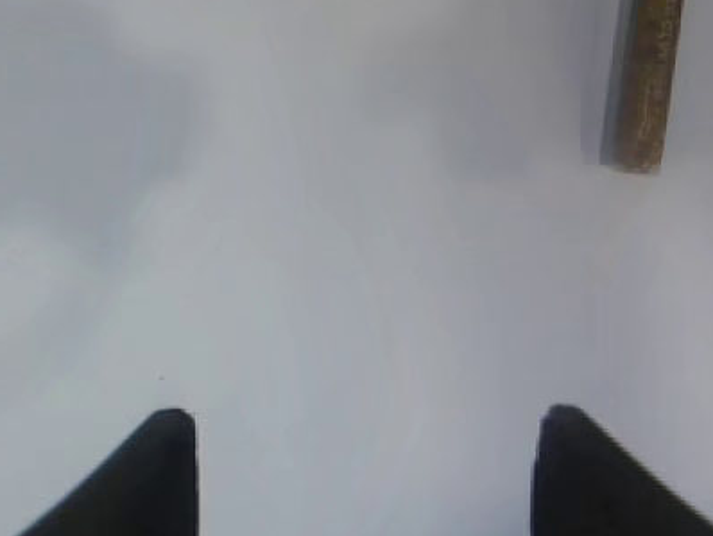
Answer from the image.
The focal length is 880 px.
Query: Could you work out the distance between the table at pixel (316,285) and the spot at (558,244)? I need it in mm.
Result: 79mm.
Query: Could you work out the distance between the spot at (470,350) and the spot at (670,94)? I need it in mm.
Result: 104mm.
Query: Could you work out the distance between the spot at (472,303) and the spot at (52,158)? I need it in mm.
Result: 132mm.
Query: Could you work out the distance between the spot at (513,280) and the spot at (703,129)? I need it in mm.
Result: 80mm.
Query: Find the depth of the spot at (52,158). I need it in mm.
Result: 245mm.
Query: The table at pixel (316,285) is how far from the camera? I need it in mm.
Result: 265mm.
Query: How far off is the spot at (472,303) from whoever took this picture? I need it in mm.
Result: 277mm.
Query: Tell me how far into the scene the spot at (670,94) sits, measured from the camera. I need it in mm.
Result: 282mm.
